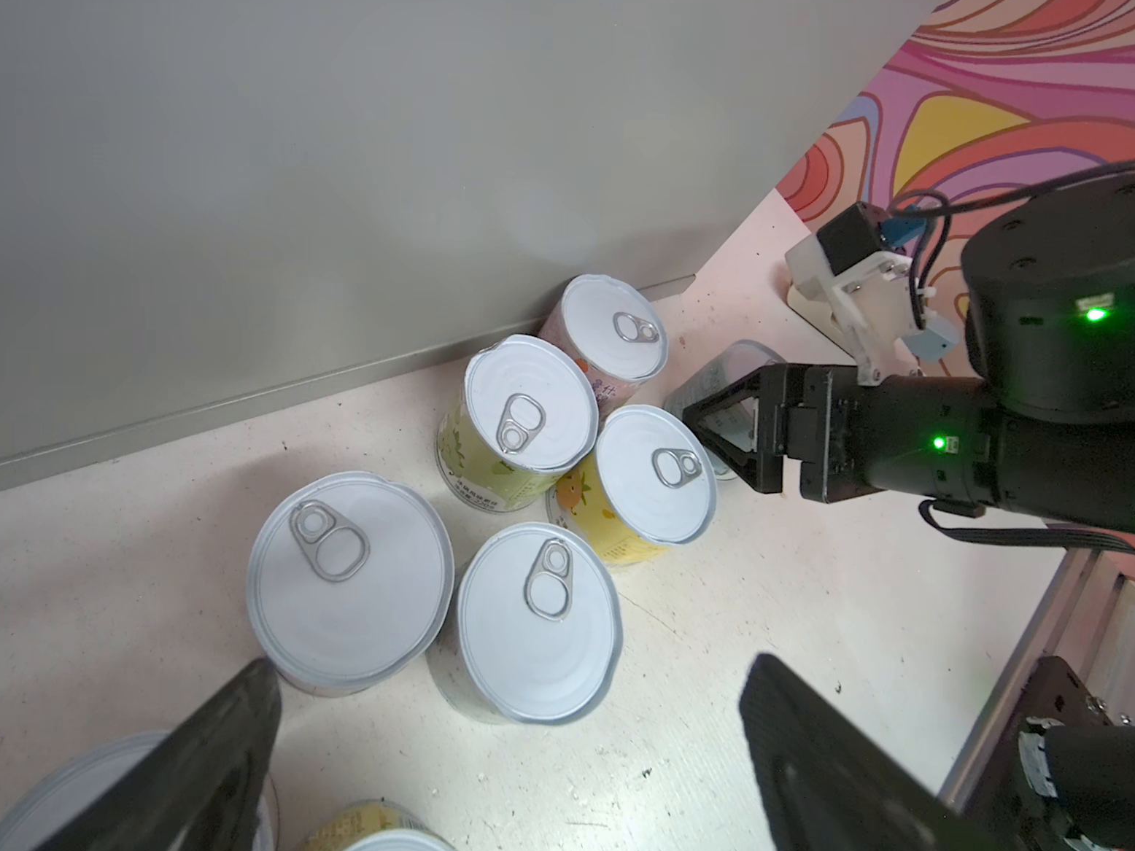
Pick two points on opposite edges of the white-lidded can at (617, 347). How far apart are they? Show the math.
Real size ≈ 7.2 cm
Endpoints: (568, 285), (644, 381)
Apparent size = √((644 − 568)² + (381 − 285)²) = 122 px
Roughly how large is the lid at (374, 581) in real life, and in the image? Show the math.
Real size ≈ 7.4 cm
Endpoints: (248, 573), (451, 586)
Apparent size = √((451 − 248)² + (586 − 573)²) = 203 px
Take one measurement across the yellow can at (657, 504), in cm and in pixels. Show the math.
Real size ≈ 6.9 cm
Endpoints: (591, 451), (698, 537)
Apparent size = √((698 − 591)² + (537 − 451)²) = 137 px
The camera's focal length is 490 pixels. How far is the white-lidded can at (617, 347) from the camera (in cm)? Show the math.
Depth = focal length × real size / apparent size = 490 × 7.2 / 122 = 28.9 cm
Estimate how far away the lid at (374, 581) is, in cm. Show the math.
Depth = focal length × real size / apparent size = 490 × 7.4 / 203 = 17.9 cm
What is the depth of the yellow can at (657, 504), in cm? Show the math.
Depth = focal length × real size / apparent size = 490 × 6.9 / 137 = 24.7 cm
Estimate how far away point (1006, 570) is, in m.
0.43
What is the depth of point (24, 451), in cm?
19.7
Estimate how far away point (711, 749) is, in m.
0.27
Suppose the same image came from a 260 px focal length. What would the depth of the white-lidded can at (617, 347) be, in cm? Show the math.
Depth = focal length × real size / apparent size = 260 × 7.2 / 122 = 15.3 cm
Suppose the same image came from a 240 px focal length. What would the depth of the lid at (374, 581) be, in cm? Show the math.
Depth = focal length × real size / apparent size = 240 × 7.4 / 203 = 8.7 cm
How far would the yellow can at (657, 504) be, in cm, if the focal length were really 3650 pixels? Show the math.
Depth = focal length × real size / apparent size = 3650 × 6.9 / 137 = 183.8 cm
